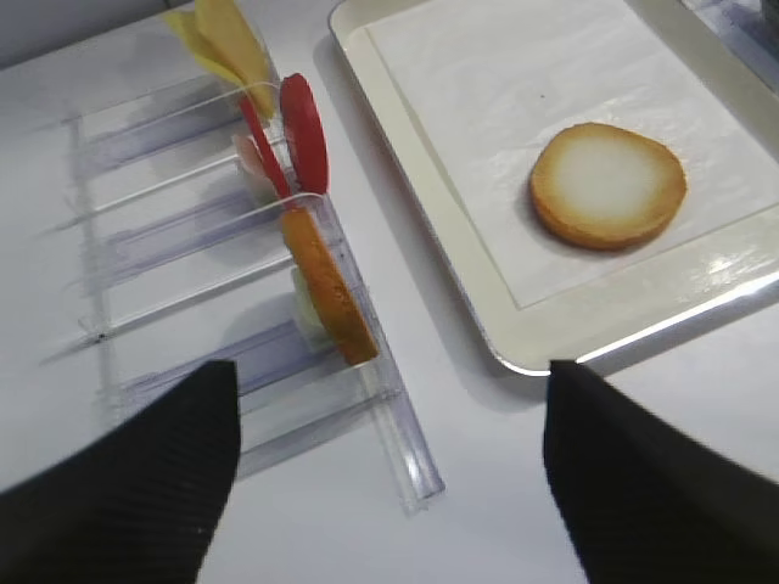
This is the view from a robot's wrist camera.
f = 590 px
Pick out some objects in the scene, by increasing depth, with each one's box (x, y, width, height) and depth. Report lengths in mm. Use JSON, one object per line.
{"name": "orange toy food slice", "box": [281, 208, 98, 157], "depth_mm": 302}
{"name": "beige tray", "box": [330, 0, 449, 375], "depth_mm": 372}
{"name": "clear acrylic rack", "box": [60, 77, 383, 434], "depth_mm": 434}
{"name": "yellow toy cheese slice", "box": [164, 11, 79, 75], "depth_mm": 440}
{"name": "yellow toy cheese slice", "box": [195, 0, 80, 119], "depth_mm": 447}
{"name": "white parchment paper", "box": [370, 0, 409, 307], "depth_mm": 477}

